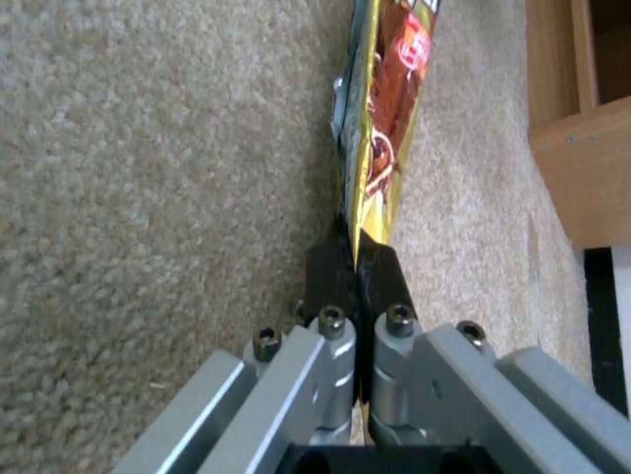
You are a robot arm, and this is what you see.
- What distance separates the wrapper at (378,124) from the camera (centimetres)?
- It's roughly 15 cm from the lens.
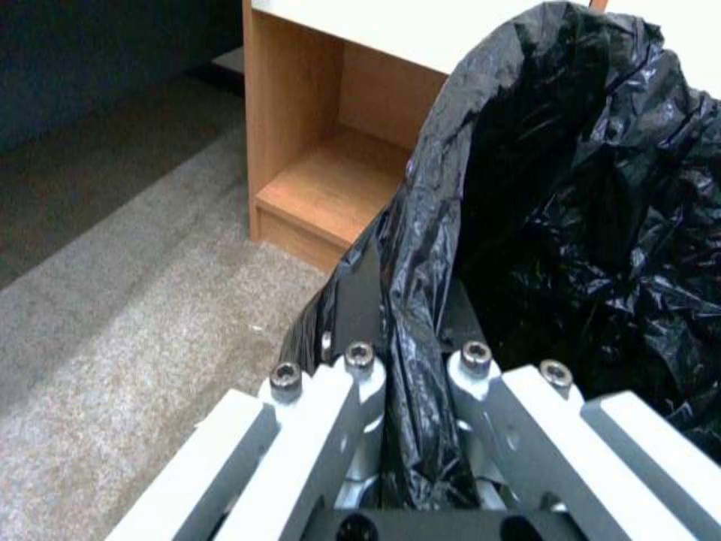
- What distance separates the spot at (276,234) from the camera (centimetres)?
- It's roughly 60 cm from the lens.
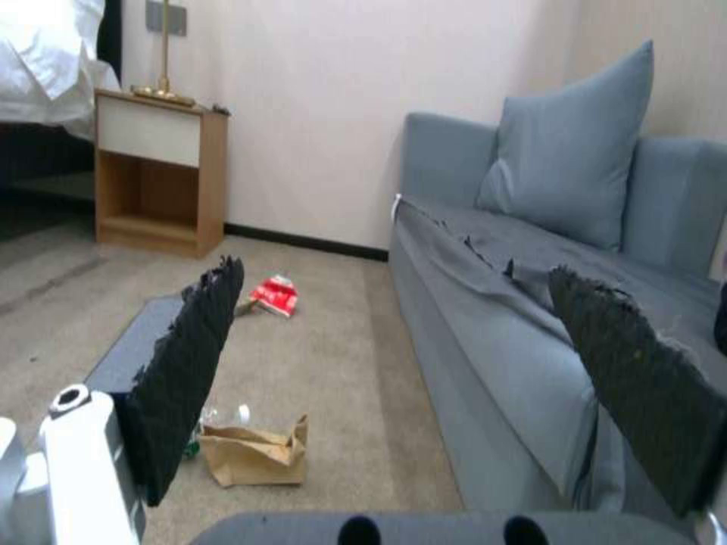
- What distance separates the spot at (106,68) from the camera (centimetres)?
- It's roughly 155 cm from the lens.
